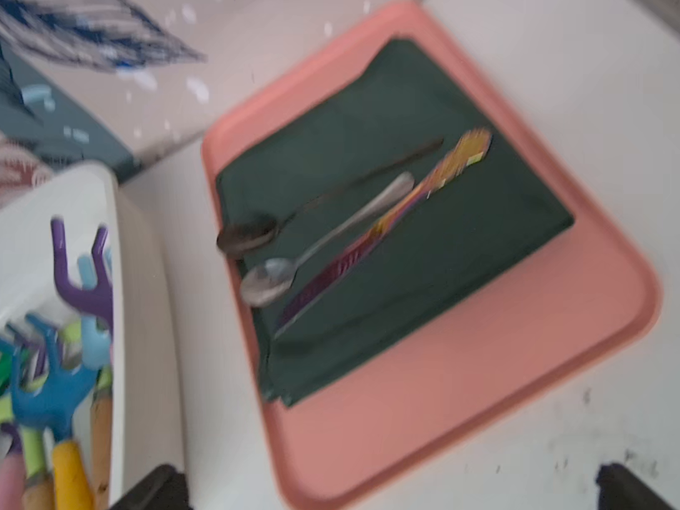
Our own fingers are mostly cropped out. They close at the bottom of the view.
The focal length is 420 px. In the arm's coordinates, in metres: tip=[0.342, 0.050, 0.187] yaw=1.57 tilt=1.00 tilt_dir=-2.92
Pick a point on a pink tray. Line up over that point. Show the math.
Pink tray: pixel (568, 307)
Where the gripper would land: (486, 489)
Error right in the image ≈ 0.062 m
Error up in the image ≈ 0.096 m
Image right, in the arm's axes = (cos(yaw), sin(yaw)) = (cos(1.57), sin(1.57)) = (0.001, 1.000)
Image up, in the arm's axes = (-sin(yaw), cos(yaw)) = (-1.000, 0.001)
Move = error right · image right + error up · image up = 0.062 · (0.001, 1.000) + 0.096 · (-1.000, 0.001) = (-0.096, 0.062) m
New position = tip + move = (0.342, 0.050) + (-0.096, 0.062) = (0.246, 0.112) m
Distance to move = √((-0.096)² + 0.062²) = 0.114 m
Already lined up (within 0.02 m)? 0.114 ≥ 0.02, so no
